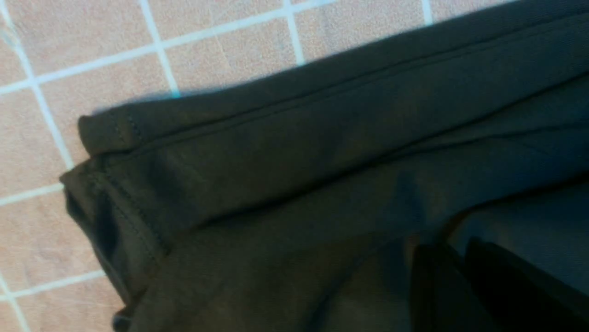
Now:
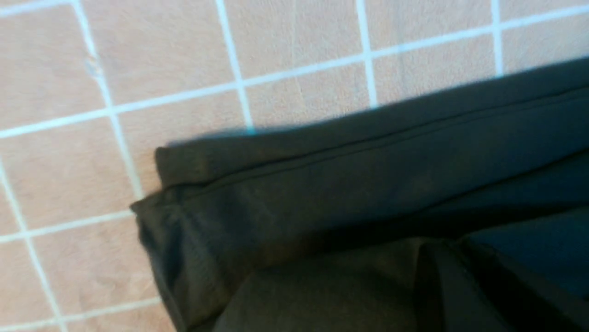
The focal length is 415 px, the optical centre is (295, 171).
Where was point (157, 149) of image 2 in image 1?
[80, 118]
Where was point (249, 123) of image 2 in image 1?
[174, 87]
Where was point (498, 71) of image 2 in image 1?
[426, 19]
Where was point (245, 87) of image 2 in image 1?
[165, 49]
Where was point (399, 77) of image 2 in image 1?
[323, 31]
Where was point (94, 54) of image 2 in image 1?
[9, 24]
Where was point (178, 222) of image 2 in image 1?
[104, 191]
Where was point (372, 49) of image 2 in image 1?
[292, 2]
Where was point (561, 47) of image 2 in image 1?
out of view
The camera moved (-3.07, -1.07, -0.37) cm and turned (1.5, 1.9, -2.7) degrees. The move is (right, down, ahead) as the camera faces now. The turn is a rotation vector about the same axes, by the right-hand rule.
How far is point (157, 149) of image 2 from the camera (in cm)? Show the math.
Match in image 1: (80, 118)
Lens distortion: small
Without the rotation = (80, 118) rotated by (-1.5, -1.9, 2.7) degrees = (66, 118)
Shift in x = 66 - 157 = -91 px
Pixels from centre = 66 - 295 = -229 px
Depth = (focal length · move right - pixels from centre · move ahead) / shift = (415 · (-3.07) - (-229) · (-0.37)) / (-91) = (-1274.05 - 84.73) / (-91) = -1358.78 / (-91) = 14.9 cm
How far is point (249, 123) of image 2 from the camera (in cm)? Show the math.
Match in image 1: (174, 87)
Lens distortion: small
Without the rotation = (174, 87) rotated by (-1.5, -1.9, 2.7) degrees = (163, 92)
Shift in x = 163 - 249 = -86 px
Pixels from centre = 163 - 295 = -132 px
Depth = (focal length · move right - pixels from centre · move ahead) / shift = (415 · (-3.07) - (-132) · (-0.37)) / (-86) = (-1274.05 - 48.84) / (-86) = -1322.89 / (-86) = 15.4 cm
